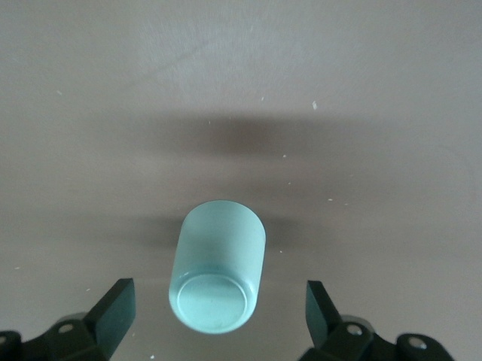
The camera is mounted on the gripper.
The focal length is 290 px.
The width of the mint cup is 6 centimeters.
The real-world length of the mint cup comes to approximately 10 centimeters.
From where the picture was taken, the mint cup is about 18 centimeters away.
